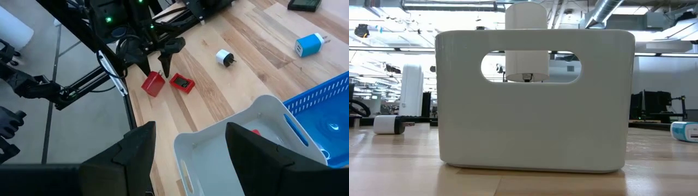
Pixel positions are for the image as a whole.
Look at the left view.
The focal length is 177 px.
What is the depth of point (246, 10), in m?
0.519
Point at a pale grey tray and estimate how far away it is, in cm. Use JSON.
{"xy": [262, 109], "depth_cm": 33.5}
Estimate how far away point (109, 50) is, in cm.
55.4
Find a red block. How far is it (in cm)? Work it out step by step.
Location: (154, 84)
Edges: (147, 93), (160, 73)
Apparent size = √((160 - 147)² + (93 - 73)²) = 24 px
Real size ≈ 6.4 cm
Distance = focal length × real size / apparent size = 177 × 6.4 / 24 = 47.2 cm
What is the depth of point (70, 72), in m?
2.557
